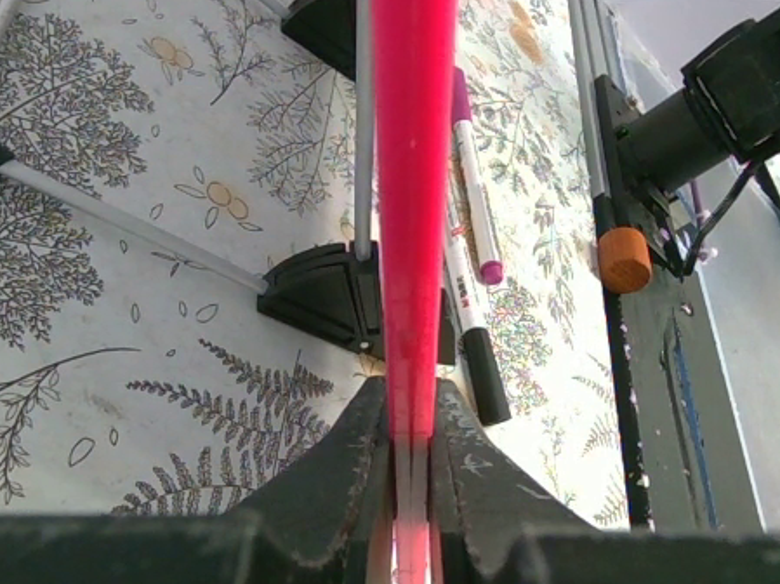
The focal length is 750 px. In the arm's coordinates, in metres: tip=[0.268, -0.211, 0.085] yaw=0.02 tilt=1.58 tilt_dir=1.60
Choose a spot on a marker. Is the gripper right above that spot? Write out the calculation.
Marker: at (485, 242)
Spot straight below the gripper: (209, 519)
Offset right in the image ~ 0.110 m
Offset up in the image ~ 0.171 m
Image right, in the arm's axes = (cos(yaw), sin(yaw)) = (cos(0.02), sin(0.02)) = (1.000, 0.020)
Image up, in the arm's axes = (-sin(yaw), cos(yaw)) = (-0.020, 1.000)
Move = offset right * image right + offset up * image up = 0.110 * (1.000, 0.020) + 0.171 * (-0.020, 1.000) = (0.107, 0.173) m
Target = tip + move = (0.268, -0.211) + (0.107, 0.173) = (0.375, -0.038) m
Distance to move = sqrt(0.107**2 + 0.173**2) = 0.203 m
Lined up (within 0.02 m)? 0.203 >= 0.02, so no
